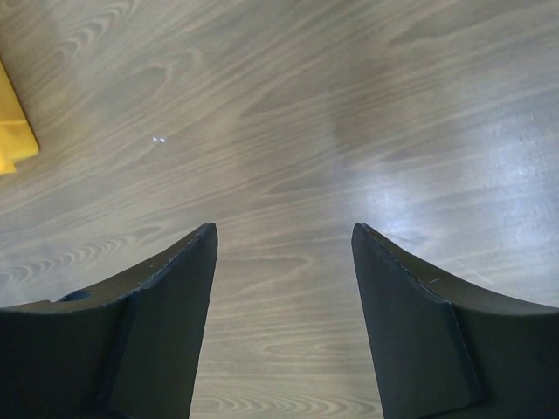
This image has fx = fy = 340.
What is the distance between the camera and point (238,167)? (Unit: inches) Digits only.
12.9
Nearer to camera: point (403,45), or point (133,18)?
point (403,45)
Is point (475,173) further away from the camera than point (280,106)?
no
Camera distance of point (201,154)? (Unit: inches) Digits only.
13.3
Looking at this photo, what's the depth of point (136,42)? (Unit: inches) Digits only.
13.1
